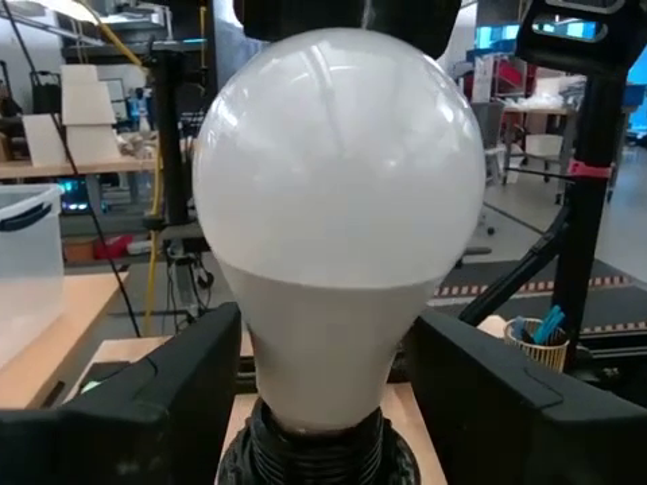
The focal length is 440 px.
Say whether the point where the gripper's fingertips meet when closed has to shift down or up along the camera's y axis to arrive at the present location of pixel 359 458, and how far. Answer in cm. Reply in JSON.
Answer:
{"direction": "down", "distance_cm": 3.6}

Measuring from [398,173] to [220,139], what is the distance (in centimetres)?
3.2

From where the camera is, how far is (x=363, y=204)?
0.074 m

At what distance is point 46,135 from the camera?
205.2cm

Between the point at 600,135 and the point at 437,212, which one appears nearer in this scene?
the point at 437,212

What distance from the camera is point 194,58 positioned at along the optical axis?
0.997m

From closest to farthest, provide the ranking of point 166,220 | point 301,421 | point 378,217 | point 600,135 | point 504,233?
point 378,217 → point 301,421 → point 600,135 → point 166,220 → point 504,233

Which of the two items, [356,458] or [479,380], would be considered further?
[356,458]

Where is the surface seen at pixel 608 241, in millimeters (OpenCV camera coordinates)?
(2223, -4, 3598)

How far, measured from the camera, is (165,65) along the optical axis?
0.929 m

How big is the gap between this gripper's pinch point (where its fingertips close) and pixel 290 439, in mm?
32

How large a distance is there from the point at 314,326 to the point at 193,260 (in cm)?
100.7

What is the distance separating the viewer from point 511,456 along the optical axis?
2.68 inches

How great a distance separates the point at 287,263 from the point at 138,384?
3.1cm

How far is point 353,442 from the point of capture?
0.113m

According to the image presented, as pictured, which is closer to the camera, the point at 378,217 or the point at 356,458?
the point at 378,217

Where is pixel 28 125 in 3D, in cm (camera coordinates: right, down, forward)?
(-145.4, -57.7, 203.2)

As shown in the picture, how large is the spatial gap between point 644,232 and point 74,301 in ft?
14.108

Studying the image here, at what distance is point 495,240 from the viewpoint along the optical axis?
3.786 m

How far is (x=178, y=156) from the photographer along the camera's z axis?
0.977 meters

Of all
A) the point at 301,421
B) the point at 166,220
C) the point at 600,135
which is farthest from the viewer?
the point at 166,220

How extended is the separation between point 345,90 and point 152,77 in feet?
3.297

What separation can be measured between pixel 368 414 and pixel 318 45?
3.42 inches

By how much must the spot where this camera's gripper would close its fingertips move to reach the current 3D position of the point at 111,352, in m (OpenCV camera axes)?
(-0.369, 0.171, 0.616)

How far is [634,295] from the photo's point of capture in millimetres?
2669

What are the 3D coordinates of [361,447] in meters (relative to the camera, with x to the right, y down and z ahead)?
(0.010, 0.054, 0.114)

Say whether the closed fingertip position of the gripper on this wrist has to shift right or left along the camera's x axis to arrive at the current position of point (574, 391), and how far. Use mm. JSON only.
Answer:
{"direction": "right", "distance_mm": 36}
